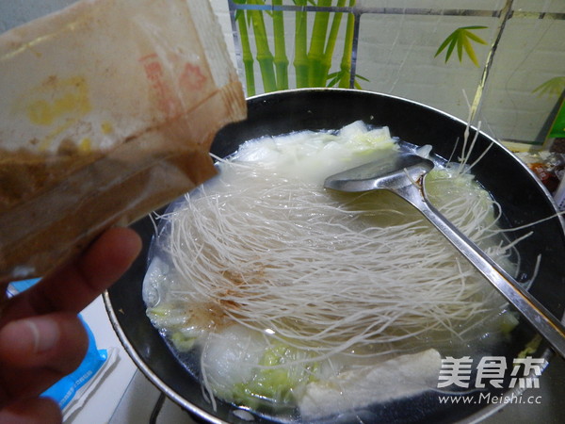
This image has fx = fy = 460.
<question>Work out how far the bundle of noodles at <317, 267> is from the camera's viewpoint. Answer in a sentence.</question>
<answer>The estimated depth of the bundle of noodles at <317, 267> from the camera is 27.8 centimeters.</answer>
